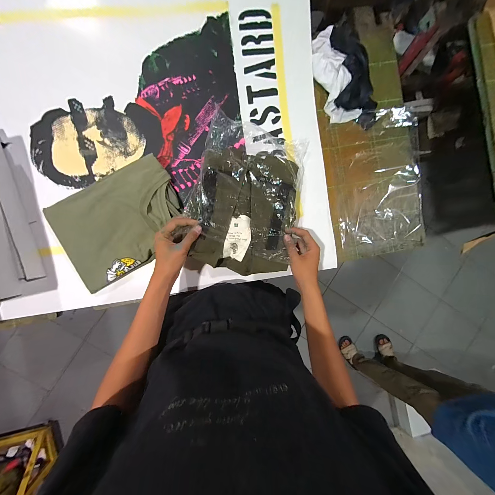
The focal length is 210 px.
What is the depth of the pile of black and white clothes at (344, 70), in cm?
51.6
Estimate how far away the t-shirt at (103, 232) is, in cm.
49.5
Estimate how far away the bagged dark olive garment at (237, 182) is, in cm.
48.6
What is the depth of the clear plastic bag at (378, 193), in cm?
54.7
